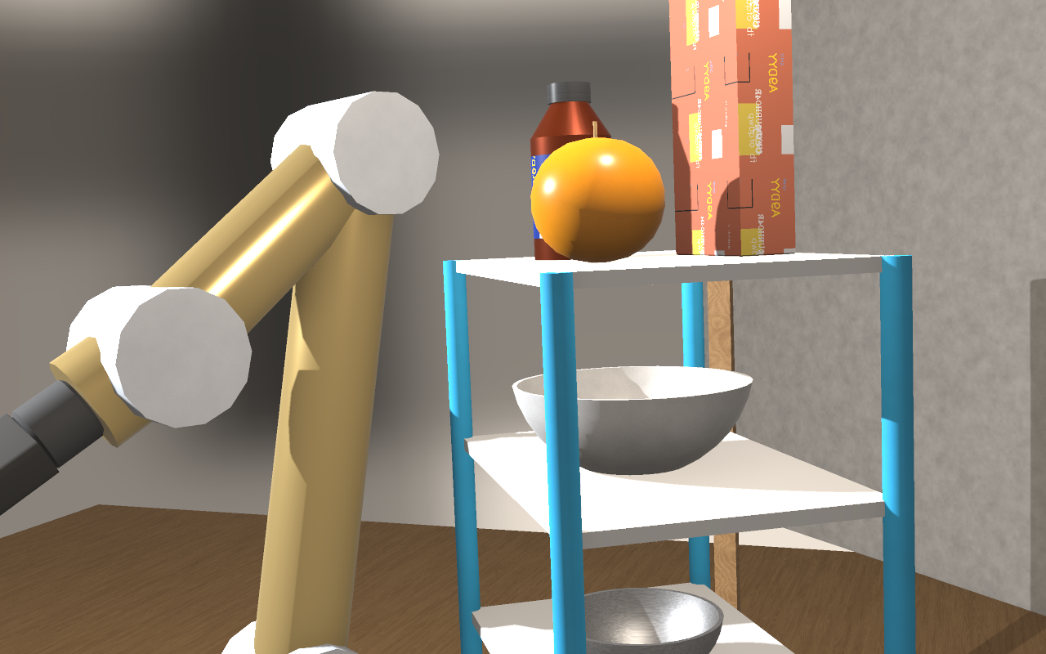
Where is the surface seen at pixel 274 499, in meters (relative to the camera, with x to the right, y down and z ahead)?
(-0.220, 0.153, 1.014)

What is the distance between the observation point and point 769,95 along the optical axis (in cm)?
70.1

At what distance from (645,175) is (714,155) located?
0.077 meters

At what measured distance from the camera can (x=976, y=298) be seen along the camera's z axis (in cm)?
433.1

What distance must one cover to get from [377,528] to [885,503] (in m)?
5.284

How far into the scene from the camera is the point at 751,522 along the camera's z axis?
0.615 meters

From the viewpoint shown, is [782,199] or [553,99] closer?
[782,199]

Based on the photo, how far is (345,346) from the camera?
1005mm

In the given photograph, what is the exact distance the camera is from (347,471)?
101.0 centimetres

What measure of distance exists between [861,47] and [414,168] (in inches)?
164.10

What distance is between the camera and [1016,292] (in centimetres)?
416.2

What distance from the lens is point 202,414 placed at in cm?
88.8

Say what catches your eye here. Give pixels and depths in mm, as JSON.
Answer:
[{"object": "bowl", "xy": [645, 422], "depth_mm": 680}]

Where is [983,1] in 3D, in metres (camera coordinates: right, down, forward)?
(1.691, -1.196, 4.198)

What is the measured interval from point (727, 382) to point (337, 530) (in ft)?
1.326

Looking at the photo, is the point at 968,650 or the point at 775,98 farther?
the point at 968,650

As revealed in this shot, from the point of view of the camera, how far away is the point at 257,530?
5.814 m

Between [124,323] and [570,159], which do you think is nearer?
[570,159]
